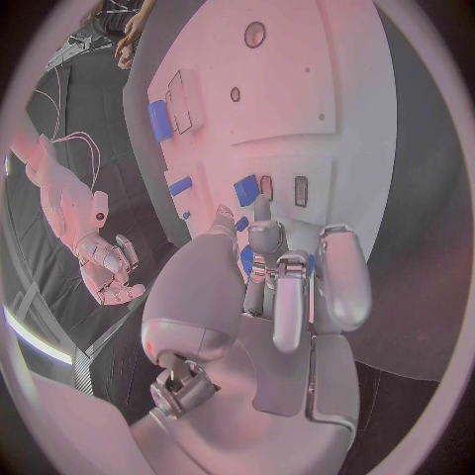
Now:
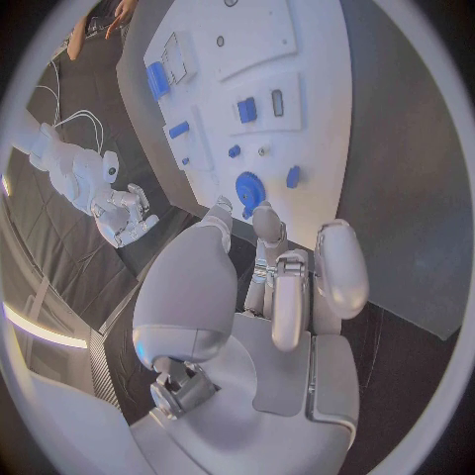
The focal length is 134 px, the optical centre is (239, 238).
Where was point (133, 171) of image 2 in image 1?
[132, 197]
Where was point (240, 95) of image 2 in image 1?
[255, 169]
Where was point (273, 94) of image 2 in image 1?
[297, 180]
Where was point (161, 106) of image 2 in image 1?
[163, 149]
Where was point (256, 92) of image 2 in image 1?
[276, 172]
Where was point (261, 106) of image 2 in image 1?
[280, 189]
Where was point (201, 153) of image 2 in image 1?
[204, 215]
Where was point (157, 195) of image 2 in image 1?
[155, 225]
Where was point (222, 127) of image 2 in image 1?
[229, 195]
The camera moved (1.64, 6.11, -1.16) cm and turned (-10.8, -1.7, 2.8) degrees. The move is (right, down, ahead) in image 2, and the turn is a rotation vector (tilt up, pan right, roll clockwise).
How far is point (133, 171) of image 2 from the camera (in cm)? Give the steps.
Same point in image 1: (132, 197)
Lens distortion: too large to triangulate
Depth by eye ~ 80.1 cm
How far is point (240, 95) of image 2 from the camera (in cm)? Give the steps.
Same point in image 1: (255, 169)
Lens distortion: too large to triangulate
Depth by eye ~ 13.3 cm
